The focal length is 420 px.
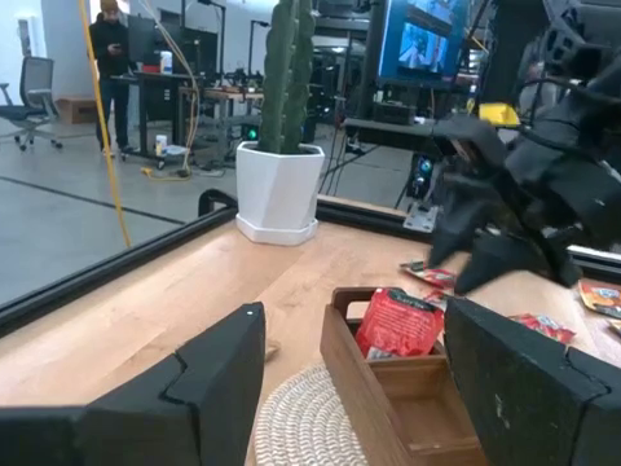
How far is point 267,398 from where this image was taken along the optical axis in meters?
0.330

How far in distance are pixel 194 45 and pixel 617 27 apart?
4499mm

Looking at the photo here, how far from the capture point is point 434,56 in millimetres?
1411

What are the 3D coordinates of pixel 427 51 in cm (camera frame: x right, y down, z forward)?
(38.0, -59.0, 135.8)

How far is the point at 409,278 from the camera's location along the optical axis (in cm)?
57.5

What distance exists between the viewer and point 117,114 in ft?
14.404

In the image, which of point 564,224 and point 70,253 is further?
point 70,253

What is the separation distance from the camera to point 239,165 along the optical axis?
621mm

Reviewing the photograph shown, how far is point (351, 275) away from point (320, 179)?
0.537 ft

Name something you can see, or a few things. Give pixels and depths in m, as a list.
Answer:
- red sachet [400,325]: 0.336 m
- person [113,58]: 3.750 m

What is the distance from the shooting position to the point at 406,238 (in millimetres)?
722

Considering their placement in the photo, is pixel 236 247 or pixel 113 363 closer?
pixel 113 363

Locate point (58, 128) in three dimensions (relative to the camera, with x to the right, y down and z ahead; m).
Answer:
(-3.123, -1.291, 5.188)

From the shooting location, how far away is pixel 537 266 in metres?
0.346

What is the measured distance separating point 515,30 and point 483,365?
0.616m

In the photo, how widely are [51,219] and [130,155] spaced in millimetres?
2068

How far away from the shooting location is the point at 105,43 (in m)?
3.683

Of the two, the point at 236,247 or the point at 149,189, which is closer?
the point at 236,247
